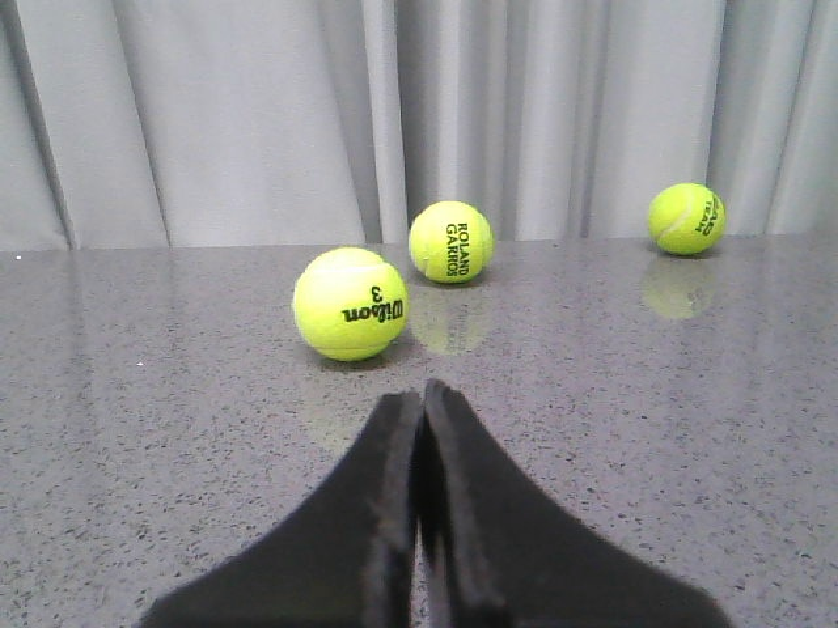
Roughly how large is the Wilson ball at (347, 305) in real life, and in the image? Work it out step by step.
Physical span ≈ 6.6 cm
Endpoints: (309, 344), (389, 264)
Span in pixels = √((389 - 309)² + (344 - 264)²) = 113 px
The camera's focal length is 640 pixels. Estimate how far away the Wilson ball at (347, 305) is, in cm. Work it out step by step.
Depth = focal length × physical span / span in pixels = 640 × 6.6 / 113 = 37.4 cm
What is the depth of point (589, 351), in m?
0.406
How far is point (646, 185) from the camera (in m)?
0.668
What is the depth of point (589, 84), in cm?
64.9
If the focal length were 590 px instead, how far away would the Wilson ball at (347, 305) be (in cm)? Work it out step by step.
Depth = focal length × physical span / span in pixels = 590 × 6.6 / 113 = 34.5 cm
